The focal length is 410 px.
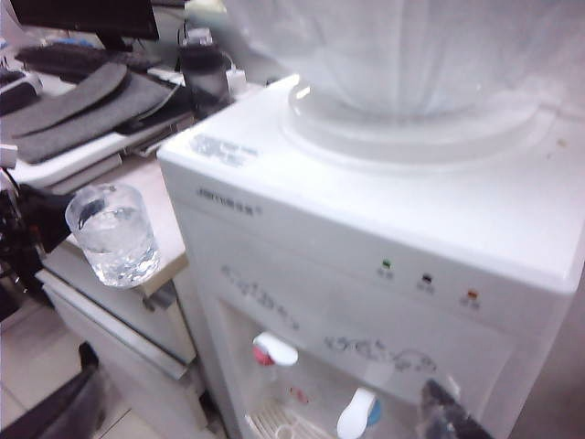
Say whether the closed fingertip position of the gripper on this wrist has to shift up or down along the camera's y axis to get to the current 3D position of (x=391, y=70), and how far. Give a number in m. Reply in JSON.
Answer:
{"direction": "up", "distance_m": 0.120}

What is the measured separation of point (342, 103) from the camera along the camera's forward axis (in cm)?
30.9

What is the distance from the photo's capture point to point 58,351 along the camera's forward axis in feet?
4.373

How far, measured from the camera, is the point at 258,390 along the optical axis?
525mm

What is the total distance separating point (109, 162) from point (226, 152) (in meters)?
0.471

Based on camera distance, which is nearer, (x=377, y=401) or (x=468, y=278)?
(x=468, y=278)

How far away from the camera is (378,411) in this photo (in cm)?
33.5

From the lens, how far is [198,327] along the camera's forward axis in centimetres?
59.6

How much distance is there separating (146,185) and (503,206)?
578 mm

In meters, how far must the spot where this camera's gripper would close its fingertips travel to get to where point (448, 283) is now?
0.159

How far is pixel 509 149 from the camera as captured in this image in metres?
0.282

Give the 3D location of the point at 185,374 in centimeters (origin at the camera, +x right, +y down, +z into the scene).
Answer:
(-17.0, 23.6, 63.1)

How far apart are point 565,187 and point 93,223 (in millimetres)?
416

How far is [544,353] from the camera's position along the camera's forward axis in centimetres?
22.0

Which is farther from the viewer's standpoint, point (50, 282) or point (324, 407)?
point (50, 282)

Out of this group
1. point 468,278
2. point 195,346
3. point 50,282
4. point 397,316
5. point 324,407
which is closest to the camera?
point 468,278

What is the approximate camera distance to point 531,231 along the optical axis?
222 millimetres

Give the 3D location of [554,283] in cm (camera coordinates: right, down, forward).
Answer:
(12.1, 3.1, 19.7)

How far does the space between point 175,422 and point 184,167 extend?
2.161 feet

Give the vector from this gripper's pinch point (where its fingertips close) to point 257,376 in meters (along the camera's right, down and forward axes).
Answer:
(-0.040, 0.155, 0.411)

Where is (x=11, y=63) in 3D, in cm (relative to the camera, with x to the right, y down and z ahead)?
(-70.4, -38.0, 102.1)

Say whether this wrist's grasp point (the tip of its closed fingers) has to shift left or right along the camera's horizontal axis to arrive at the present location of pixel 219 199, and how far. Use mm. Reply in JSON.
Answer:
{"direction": "left", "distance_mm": 49}

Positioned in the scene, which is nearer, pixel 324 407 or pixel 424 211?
pixel 424 211

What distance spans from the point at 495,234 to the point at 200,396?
1.992 feet

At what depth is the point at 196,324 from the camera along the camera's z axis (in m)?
0.591

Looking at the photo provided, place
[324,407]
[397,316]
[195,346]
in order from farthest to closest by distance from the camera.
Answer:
1. [195,346]
2. [324,407]
3. [397,316]

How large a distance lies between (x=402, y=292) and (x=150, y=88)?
27.82 inches
